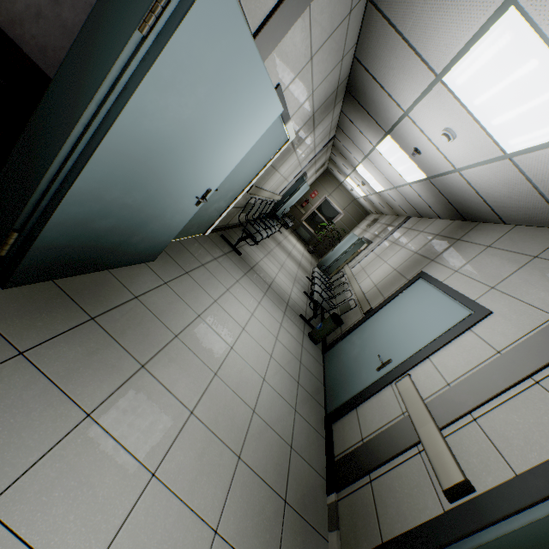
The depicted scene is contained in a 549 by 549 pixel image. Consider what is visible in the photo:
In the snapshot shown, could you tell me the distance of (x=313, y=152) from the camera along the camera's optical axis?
6840mm

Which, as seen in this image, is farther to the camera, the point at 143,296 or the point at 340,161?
the point at 340,161

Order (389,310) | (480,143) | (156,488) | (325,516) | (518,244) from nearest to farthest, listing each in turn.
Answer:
(156,488) < (325,516) < (480,143) < (518,244) < (389,310)

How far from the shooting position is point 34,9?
1.95m

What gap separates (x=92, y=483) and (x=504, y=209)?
467cm

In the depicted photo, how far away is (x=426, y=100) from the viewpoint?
300 centimetres

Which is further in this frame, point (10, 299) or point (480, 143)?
point (480, 143)

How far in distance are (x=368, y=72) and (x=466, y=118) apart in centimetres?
151

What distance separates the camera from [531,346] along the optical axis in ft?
6.92

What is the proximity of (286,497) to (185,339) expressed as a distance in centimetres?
152

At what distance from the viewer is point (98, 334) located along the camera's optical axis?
6.34ft

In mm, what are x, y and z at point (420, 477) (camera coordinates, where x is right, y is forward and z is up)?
(1071, 2010, -1485)

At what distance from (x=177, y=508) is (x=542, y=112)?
11.7ft

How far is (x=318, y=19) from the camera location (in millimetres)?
2205

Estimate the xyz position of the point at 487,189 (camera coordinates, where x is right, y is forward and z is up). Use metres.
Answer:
(2.62, 3.37, 1.05)

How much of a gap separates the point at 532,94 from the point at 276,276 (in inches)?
191

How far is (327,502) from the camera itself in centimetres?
243

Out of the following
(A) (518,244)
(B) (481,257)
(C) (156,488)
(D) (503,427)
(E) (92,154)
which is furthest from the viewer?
(B) (481,257)

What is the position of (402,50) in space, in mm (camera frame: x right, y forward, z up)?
(1259, 2695, 2203)

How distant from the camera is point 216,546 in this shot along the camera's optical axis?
155 cm

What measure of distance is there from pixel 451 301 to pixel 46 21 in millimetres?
4506

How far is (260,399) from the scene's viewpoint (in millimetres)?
2752

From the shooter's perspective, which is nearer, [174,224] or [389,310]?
[174,224]
